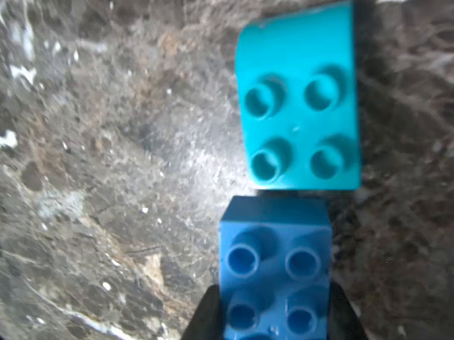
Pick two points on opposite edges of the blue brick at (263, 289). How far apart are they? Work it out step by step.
Actual size: about 3.2 cm
Opposite edges: (220, 288), (328, 291)
Size in the image = sqrt((328 - 220)^2 + (291 - 288)^2) = 108 px
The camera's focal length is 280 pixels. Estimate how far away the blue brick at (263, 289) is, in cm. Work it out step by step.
Distance = focal length * actual size / size in the image = 280 * 3.2 / 108 = 8.3 cm
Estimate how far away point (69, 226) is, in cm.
14.8
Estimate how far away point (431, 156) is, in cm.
8.4
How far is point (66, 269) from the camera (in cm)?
15.5
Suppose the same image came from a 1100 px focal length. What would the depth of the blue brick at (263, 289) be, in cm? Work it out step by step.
Distance = focal length * actual size / size in the image = 1100 * 3.2 / 108 = 32.6 cm
